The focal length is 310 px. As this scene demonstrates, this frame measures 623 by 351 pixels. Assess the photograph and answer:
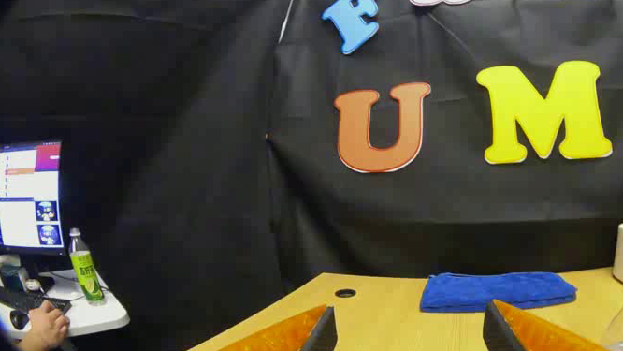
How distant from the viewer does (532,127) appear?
0.56m

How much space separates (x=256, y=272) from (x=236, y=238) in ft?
0.47

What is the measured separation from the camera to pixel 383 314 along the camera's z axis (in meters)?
0.52

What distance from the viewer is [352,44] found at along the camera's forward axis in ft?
2.99

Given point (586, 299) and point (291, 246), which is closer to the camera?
point (586, 299)

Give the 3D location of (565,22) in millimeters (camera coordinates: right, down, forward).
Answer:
(634, -509, 493)

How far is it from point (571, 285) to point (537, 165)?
338 mm

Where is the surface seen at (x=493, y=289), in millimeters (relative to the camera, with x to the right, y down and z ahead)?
(347, 266, 474)

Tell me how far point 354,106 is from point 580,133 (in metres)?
0.64

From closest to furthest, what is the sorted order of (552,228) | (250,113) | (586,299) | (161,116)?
(586,299)
(552,228)
(161,116)
(250,113)

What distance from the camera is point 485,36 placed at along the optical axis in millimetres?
640

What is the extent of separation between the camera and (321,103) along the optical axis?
94.1 centimetres

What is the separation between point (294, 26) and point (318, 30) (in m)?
0.11

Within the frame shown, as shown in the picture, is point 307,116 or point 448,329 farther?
point 307,116

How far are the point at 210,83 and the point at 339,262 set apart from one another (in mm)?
760

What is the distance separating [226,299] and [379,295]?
1.662 feet

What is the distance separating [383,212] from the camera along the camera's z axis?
77.3cm

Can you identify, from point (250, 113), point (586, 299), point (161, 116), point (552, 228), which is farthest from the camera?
point (250, 113)

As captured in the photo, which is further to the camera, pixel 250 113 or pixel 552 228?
pixel 250 113

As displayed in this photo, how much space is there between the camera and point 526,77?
0.57m

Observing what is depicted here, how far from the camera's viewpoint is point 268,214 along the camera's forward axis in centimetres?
98.8

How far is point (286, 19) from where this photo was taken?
1094 mm

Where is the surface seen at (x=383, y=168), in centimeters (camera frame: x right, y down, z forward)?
(19.4, -2.0, 78.8)
